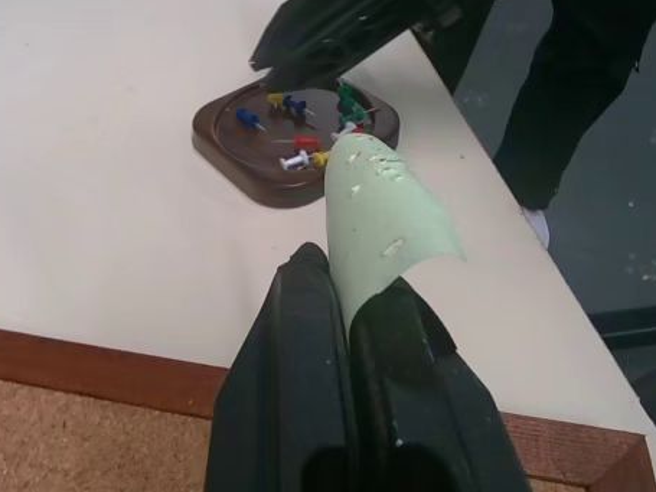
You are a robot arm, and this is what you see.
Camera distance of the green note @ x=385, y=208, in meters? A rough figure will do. Looks like 0.08 m.
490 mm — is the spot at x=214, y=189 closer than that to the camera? yes
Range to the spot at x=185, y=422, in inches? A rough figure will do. Maybe 7 in.
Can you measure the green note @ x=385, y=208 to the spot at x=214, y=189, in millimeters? Looks like 197 mm.
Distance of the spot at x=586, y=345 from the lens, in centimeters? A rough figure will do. It's 21 cm away.
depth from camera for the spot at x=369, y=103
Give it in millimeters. I'd say 289 mm.
